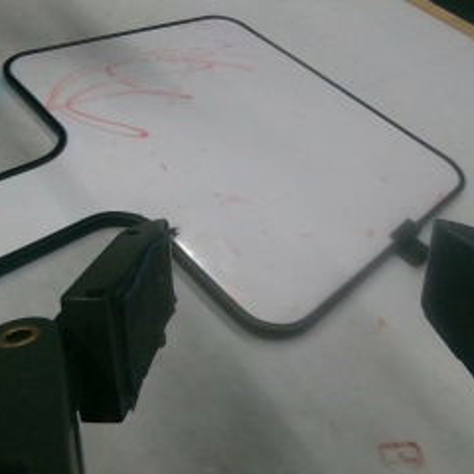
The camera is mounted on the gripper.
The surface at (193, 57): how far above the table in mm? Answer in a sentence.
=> Its height is 0 mm.
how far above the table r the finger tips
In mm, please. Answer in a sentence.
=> The tips are 45 mm up.
